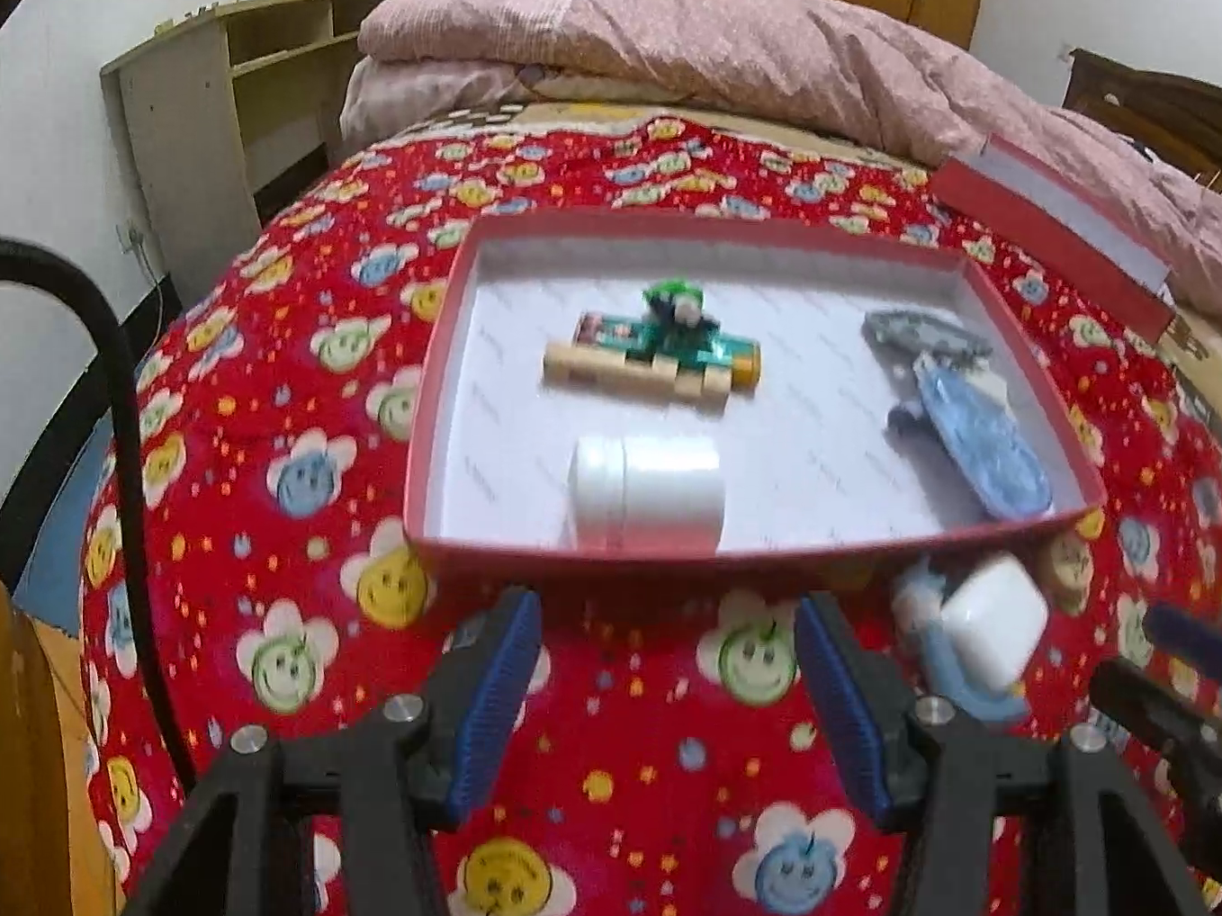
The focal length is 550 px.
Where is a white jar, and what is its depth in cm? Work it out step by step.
Location: (646, 489)
Edges: (569, 493), (723, 496)
Size in pixels = √((723 − 569)² + (496 − 493)²) = 154 px
Physical size ≈ 4.4 cm
Depth = focal length × physical size ÷ size in pixels = 550 × 4.4 ÷ 154 = 15.7 cm
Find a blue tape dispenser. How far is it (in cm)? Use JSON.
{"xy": [983, 439], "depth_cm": 19.9}
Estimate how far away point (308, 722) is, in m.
0.136
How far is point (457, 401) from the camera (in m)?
0.209
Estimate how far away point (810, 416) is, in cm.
22.8
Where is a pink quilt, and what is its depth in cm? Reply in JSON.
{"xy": [687, 50], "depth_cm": 58.5}
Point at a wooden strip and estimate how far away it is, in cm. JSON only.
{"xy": [615, 368], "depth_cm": 21.5}
